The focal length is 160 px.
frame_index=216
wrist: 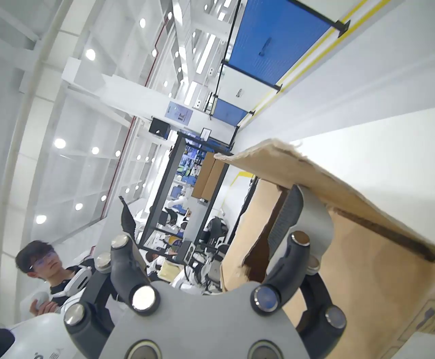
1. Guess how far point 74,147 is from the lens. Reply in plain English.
From where the picture was taken, point 74,147 is about 442 centimeters away.
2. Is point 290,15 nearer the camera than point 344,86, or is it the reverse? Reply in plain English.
Out of point 290,15 and point 344,86, closest to the camera is point 344,86.
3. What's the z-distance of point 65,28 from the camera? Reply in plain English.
Point 65,28 has a depth from the camera of 304 centimeters.
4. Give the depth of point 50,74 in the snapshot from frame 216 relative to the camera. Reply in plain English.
From where the picture was taken, point 50,74 in the snapshot from frame 216 is about 328 centimeters away.
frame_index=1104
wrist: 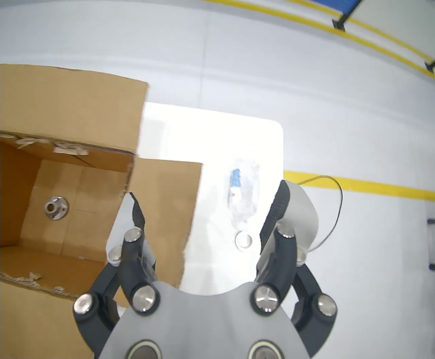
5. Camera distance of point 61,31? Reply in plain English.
From the viewpoint of this photo, point 61,31 is 116 centimeters away.
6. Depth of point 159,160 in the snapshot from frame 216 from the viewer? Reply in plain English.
Along the camera's viewing axis, point 159,160 in the snapshot from frame 216 is 649 centimeters out.
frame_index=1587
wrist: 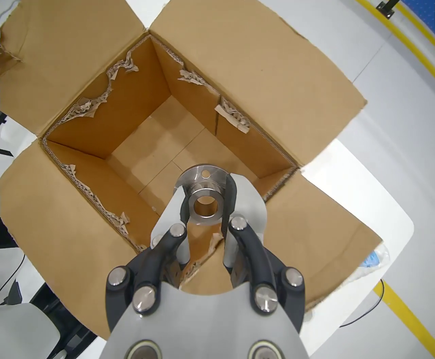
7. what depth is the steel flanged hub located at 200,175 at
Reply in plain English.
From where the picture was taken, the steel flanged hub located at 200,175 is about 13 centimeters away.
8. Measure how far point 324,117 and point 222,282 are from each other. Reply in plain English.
The distance from point 324,117 to point 222,282 is 25 centimeters.
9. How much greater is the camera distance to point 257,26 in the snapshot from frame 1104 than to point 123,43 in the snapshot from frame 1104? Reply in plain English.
The camera's distance to point 257,26 in the snapshot from frame 1104 is greater than its distance to point 123,43 in the snapshot from frame 1104 by 22 centimeters.
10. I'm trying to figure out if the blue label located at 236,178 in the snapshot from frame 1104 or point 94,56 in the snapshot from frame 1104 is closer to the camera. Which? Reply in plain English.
Of the blue label located at 236,178 in the snapshot from frame 1104 and point 94,56 in the snapshot from frame 1104, nearest the camera position is the blue label located at 236,178 in the snapshot from frame 1104.
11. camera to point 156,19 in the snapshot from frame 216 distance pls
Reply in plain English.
The distance between the lens and point 156,19 in the snapshot from frame 216 is 465 centimeters.
